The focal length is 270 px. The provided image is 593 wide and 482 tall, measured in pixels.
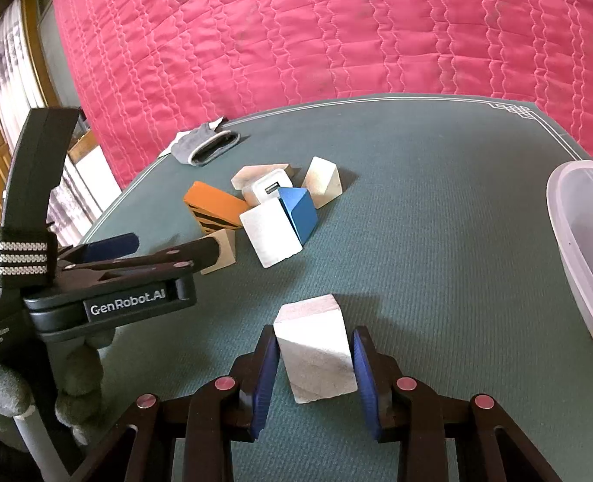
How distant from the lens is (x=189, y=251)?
0.482 feet

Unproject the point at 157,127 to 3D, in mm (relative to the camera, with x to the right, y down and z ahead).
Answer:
(-378, -313, 606)

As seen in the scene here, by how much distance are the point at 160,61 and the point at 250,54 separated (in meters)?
0.250

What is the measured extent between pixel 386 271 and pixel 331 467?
0.111 m

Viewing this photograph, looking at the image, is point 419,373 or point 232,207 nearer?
point 419,373

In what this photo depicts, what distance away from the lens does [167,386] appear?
0.132 meters

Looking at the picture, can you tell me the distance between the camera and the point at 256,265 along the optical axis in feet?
0.609

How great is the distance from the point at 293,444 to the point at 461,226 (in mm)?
166

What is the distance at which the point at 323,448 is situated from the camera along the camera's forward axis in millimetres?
90

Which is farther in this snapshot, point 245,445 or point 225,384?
point 245,445

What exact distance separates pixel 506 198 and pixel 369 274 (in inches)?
5.33

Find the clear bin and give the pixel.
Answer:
(589,247)

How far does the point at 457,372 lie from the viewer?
95mm

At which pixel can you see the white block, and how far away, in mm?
(315, 352), 106 mm

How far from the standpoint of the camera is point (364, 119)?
0.339 meters

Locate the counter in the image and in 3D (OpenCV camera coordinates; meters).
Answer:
(421, 238), at (0.081, -0.002, 0.160)

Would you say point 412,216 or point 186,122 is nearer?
point 412,216

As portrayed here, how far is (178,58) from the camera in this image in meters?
0.464

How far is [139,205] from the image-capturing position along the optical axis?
0.357 meters

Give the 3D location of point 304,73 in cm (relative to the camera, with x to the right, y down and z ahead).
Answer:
(1.0, -32.4, 44.1)
